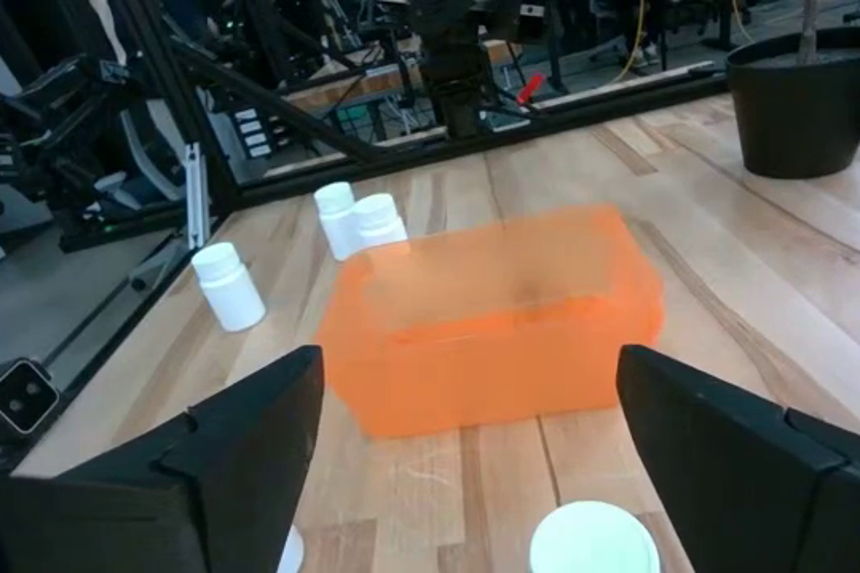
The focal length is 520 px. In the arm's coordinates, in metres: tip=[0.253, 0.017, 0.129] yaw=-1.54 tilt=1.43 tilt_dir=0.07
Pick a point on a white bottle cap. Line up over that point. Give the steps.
White bottle cap: pixel (591, 540)
Going straight down, the gripper lands: below the image
Gap right in the image ≈ 0.014 m
Gap up in the image ≈ 0.010 m
Image right, in the arm's axes = (cos(yaw), sin(yaw)) = (cos(-1.54), sin(-1.54)) = (0.031, -1.000)
Image up, in the arm's axes = (-sin(yaw), cos(yaw)) = (1.000, 0.031)
Move = gap right × image right + gap up × image up = 0.014 × (0.031, -1.000) + 0.010 × (1.000, 0.031) = (0.010, -0.014) m
Target = tip + move = (0.253, 0.017) + (0.010, -0.014) = (0.263, 0.003) m
Length of the move = √(0.010² + (-0.014)²) = 0.017 m
Lined up already (within 0.02 m)? 0.017 < 0.02, so yes
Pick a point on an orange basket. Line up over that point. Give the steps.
Orange basket: pixel (460, 350)
Going straight down, the gripper lands: below the image
Gap right in the image ≈ -0.021 m
Gap up in the image ≈ 0.124 m
Image right, in the arm's axes = (cos(yaw), sin(yaw)) = (cos(-1.54), sin(-1.54)) = (0.031, -1.000)
Image up, in the arm's axes = (-sin(yaw), cos(yaw)) = (1.000, 0.031)
Move = gap right × image right + gap up × image up = -0.021 × (0.031, -1.000) + 0.124 × (1.000, 0.031) = (0.123, 0.025) m
Target = tip + move = (0.253, 0.017) + (0.123, 0.025) = (0.376, 0.042) m
Length of the move = √(0.123² + 0.025²) = 0.126 m
Lined up already (within 0.02 m)? 0.126 ≥ 0.02, so no
